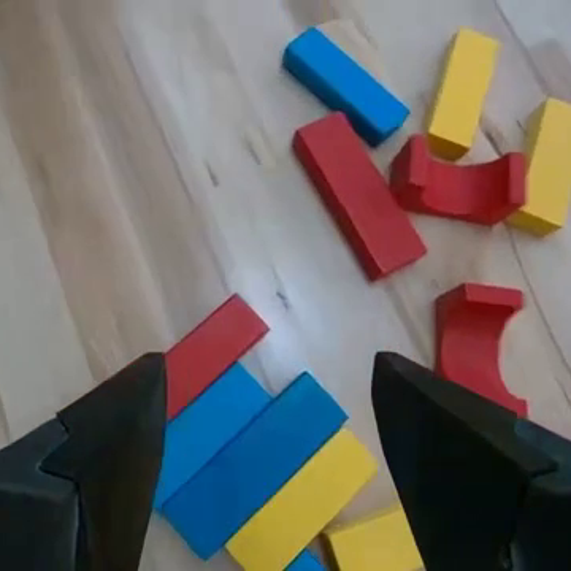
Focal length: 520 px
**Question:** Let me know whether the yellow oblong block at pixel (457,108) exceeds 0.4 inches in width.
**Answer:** Yes

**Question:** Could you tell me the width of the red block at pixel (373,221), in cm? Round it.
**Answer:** 3 centimeters

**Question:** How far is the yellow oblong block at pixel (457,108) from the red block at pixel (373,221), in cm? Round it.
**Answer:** 9 centimeters

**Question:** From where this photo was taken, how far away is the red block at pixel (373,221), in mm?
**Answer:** 263 millimeters

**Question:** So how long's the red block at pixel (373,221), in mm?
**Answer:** 88 millimeters

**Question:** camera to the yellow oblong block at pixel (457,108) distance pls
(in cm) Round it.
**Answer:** 28 centimeters

